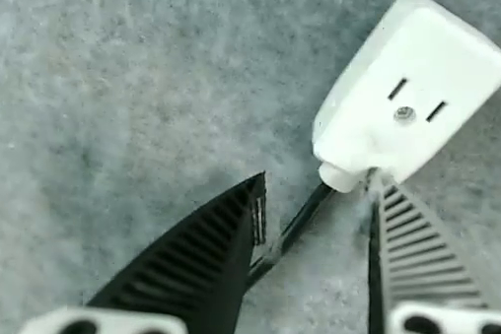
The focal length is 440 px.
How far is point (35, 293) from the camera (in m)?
0.174
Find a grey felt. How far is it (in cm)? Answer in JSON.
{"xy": [166, 31], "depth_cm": 13.3}
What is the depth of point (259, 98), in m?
0.136
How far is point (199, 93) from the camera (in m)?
0.138
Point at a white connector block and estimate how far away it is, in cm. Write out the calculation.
Location: (424, 70)
Edge pixels: (333, 187), (465, 23)
Span in pixels = sqrt((465 - 333)^2 + (187 - 23)^2) = 211 px
Physical span ≈ 5.5 cm
Distance = focal length * physical span / span in pixels = 440 * 5.5 / 211 = 11.5 cm
